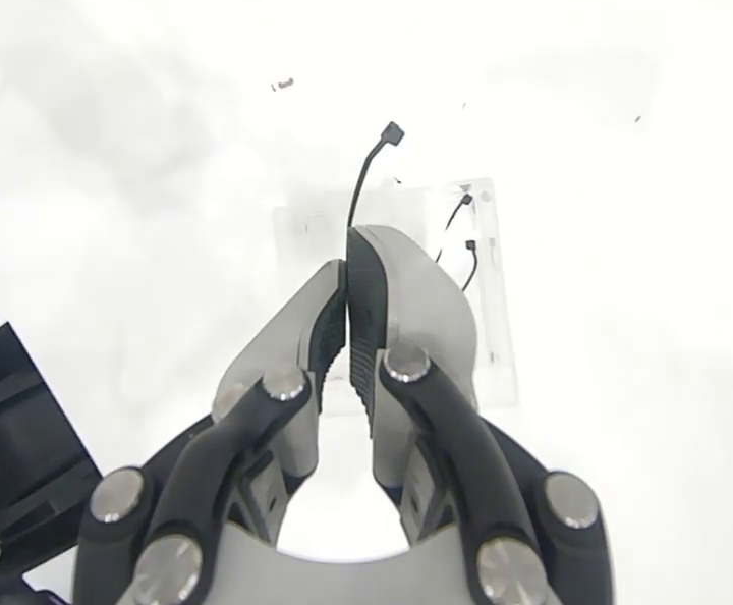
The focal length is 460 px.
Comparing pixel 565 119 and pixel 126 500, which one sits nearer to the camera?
pixel 126 500

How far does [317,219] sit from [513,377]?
0.125 m

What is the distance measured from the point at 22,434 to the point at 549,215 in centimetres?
68.3

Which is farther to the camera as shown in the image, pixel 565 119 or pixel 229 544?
pixel 565 119

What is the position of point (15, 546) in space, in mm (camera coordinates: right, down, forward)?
(-466, 317, 622)

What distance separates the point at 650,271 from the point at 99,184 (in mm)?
286

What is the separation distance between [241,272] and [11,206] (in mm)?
144

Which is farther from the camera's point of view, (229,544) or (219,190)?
(219,190)

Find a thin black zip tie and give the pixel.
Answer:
(392, 134)

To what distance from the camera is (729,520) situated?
23.0 cm

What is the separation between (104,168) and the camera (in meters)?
0.239

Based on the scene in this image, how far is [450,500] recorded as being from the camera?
0.072 meters

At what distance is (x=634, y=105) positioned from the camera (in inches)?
7.98

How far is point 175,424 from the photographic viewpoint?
0.849 ft

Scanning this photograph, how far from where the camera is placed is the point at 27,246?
0.824 feet

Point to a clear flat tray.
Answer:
(498, 319)

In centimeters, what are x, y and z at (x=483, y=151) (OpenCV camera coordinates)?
(5.6, -7.4, 21.4)

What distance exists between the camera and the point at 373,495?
251mm

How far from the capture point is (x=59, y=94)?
0.770ft
